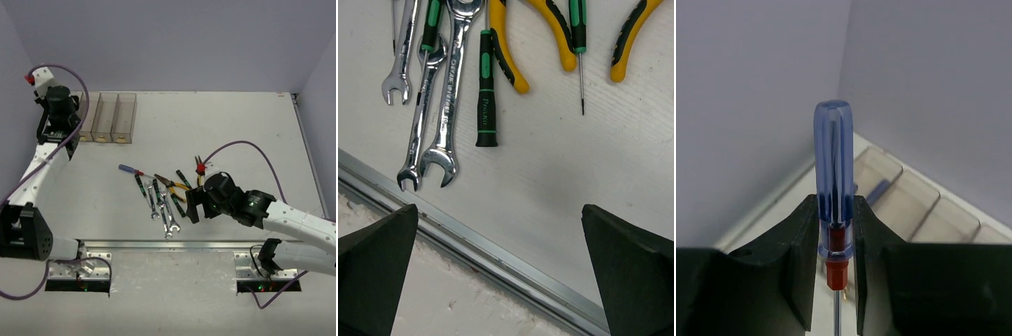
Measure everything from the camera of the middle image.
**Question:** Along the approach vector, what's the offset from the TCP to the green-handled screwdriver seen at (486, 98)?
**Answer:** around 4.7 inches

